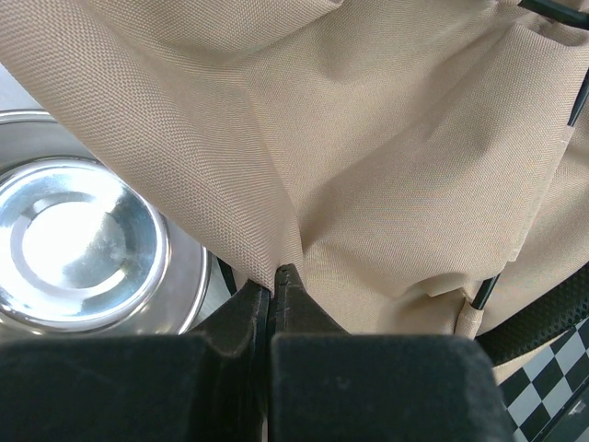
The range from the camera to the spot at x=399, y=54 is 17.6 centimeters.
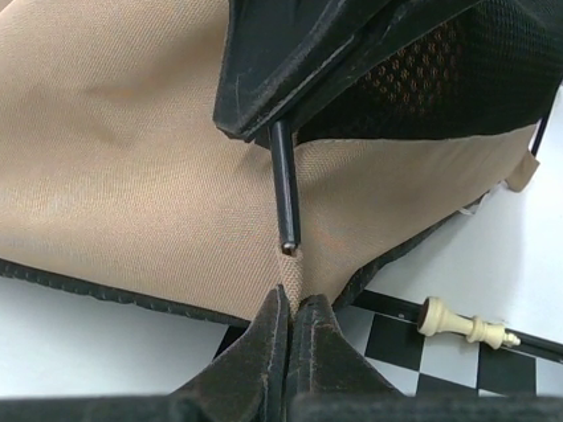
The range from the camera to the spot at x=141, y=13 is 18.2 centimeters.
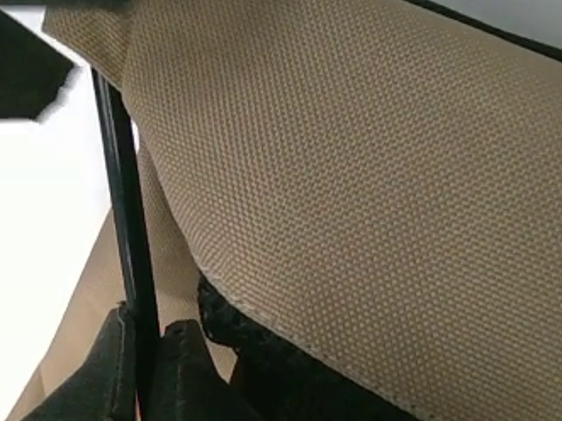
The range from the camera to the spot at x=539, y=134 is 10.2 centimeters.
